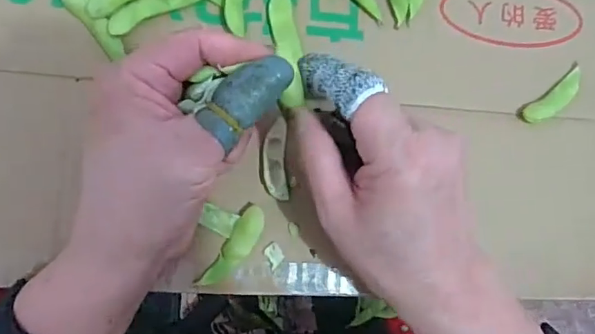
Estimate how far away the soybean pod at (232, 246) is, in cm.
28.2
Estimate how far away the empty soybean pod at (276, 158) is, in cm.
29.1
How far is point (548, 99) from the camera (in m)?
0.316
